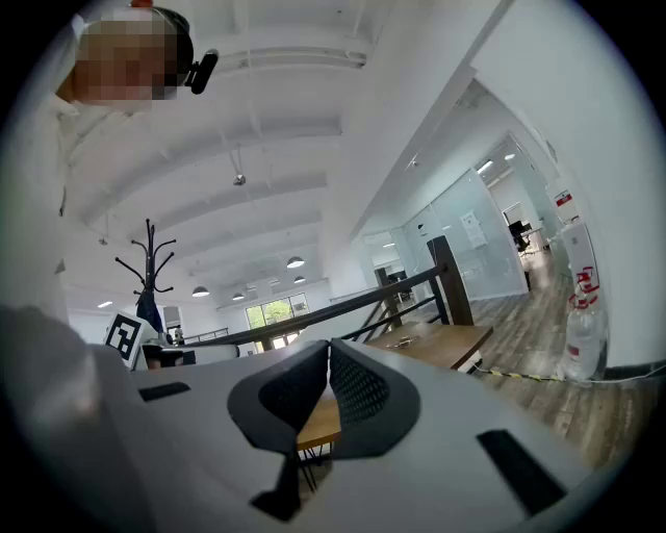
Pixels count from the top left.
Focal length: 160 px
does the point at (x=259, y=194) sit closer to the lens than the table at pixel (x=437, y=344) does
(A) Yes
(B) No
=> B
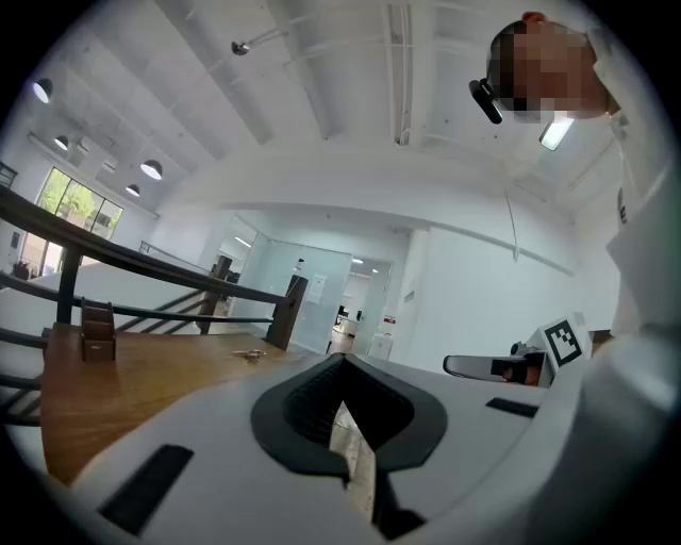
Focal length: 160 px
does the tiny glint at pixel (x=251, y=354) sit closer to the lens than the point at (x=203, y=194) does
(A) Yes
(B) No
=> A
